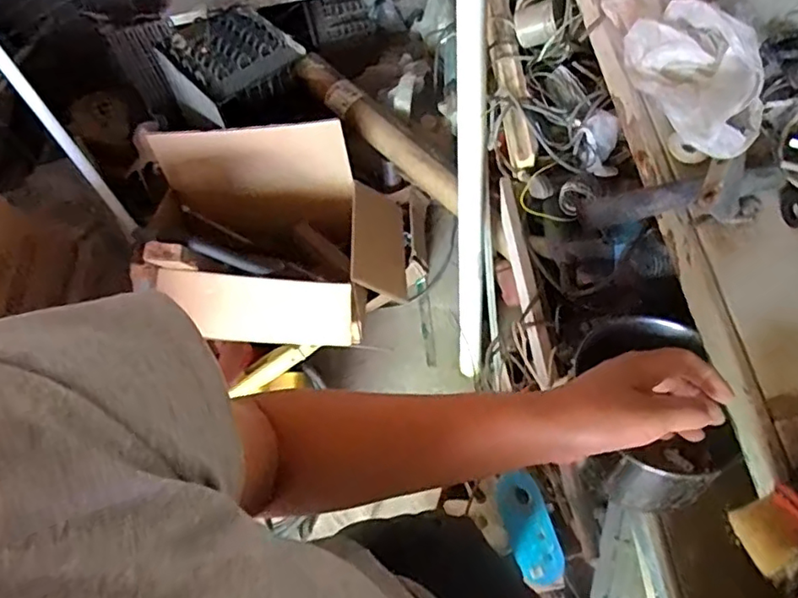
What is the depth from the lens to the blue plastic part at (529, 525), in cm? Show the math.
Opposite edges: (509, 473), (550, 592)
Real size across the view ≈ 21.2 cm
Size in the image = √((550 − 509)² + (592 − 473)²) = 126 px
Focal length ≈ 580 px
Distance = focal length × real size ÷ size in the image = 580 × 21.2 ÷ 126 = 97.6 cm
